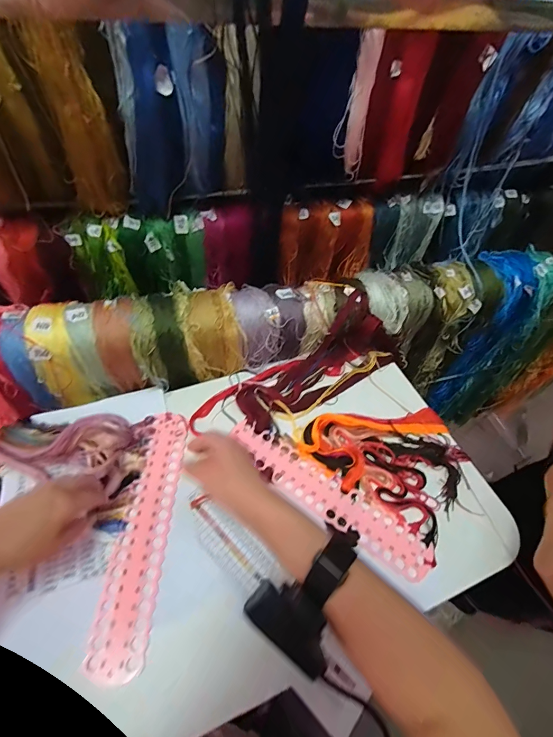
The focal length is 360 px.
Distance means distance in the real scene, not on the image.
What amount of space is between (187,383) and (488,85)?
627mm

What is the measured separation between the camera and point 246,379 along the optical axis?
1.894ft

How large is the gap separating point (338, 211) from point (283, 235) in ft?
0.36

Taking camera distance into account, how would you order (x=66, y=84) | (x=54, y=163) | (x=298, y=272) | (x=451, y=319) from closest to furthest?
(x=66, y=84) → (x=54, y=163) → (x=451, y=319) → (x=298, y=272)

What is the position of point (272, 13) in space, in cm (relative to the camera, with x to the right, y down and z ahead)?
(-0.4, -35.9, 36.5)

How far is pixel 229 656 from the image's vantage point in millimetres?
364

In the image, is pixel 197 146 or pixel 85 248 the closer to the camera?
pixel 197 146

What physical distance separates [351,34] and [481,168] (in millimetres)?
353

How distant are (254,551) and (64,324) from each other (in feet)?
1.26

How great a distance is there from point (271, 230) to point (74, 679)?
0.61 metres

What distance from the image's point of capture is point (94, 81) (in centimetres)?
42.6

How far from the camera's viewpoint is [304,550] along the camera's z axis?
30.6 centimetres

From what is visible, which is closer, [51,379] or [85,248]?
[51,379]

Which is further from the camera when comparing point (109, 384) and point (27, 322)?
point (109, 384)

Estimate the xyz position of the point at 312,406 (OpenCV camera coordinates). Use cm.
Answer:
(5.4, 5.8, 54.8)

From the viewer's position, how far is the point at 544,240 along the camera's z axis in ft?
2.57

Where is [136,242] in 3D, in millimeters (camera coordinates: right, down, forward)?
(-230, -206, 591)

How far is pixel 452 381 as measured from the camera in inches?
31.84

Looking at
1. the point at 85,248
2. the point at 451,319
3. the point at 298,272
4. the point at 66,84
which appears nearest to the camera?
the point at 66,84

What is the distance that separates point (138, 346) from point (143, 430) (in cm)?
11.8

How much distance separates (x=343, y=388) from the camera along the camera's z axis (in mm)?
579

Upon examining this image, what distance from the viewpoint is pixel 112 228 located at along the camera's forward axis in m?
0.58

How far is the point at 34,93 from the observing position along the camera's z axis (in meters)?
0.42
